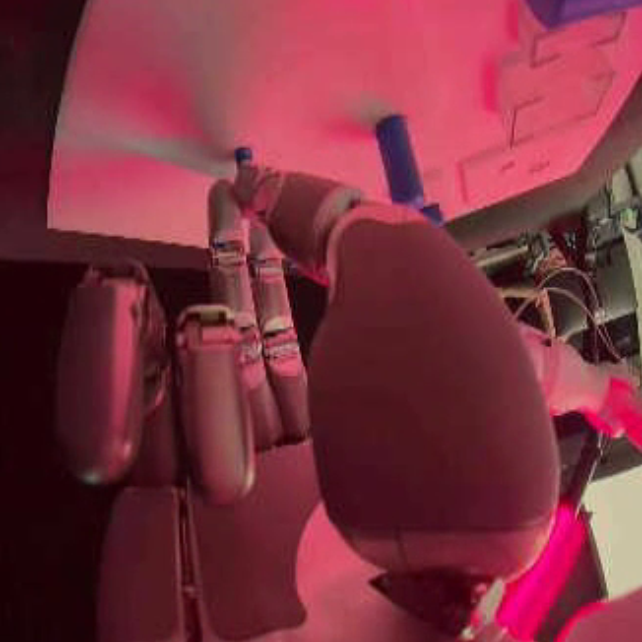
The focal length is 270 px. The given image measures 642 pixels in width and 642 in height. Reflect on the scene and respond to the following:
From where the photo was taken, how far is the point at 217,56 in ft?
0.221

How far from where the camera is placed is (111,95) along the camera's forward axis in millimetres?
64

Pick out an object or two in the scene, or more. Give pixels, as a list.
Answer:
- small blue peg (241,160)

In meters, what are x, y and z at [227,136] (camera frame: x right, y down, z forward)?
(-0.045, -0.069, 0.106)

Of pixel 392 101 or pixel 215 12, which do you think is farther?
pixel 392 101

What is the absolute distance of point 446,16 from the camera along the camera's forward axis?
0.221ft

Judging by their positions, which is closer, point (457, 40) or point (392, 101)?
point (457, 40)

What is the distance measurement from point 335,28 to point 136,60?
70mm

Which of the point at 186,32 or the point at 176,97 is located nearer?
the point at 186,32

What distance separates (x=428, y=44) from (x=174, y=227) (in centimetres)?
19.5

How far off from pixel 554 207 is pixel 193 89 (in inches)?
23.73

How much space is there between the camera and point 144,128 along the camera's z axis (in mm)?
85

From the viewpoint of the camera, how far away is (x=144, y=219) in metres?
0.157

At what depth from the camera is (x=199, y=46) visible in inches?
2.43

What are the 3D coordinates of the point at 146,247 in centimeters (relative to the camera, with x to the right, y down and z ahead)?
(-15.8, -5.0, 20.3)

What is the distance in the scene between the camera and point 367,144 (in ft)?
0.454

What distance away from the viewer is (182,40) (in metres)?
0.058

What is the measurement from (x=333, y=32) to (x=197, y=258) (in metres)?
0.253
